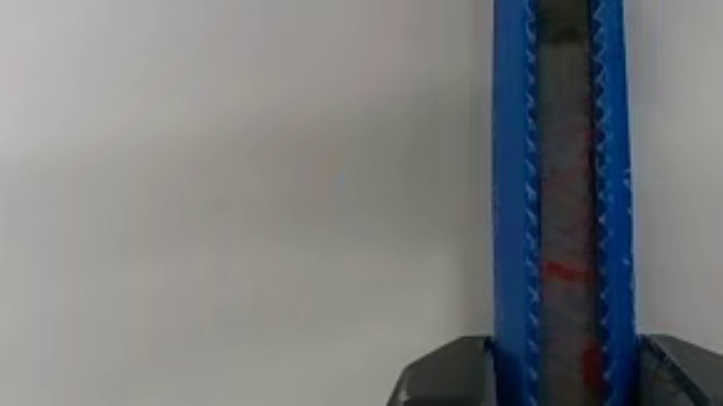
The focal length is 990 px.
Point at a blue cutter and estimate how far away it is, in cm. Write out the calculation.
Pixel: (559, 180)
Edges: (491, 175), (628, 172)
Size in the image = sqrt((628 - 491)^2 + (175 - 172)^2) = 137 px
Physical size: about 1.4 cm
Distance = focal length * physical size / size in the image = 990 * 1.4 / 137 = 10.1 cm
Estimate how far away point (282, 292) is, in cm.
10.4
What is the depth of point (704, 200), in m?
0.110
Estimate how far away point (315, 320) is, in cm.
10.3
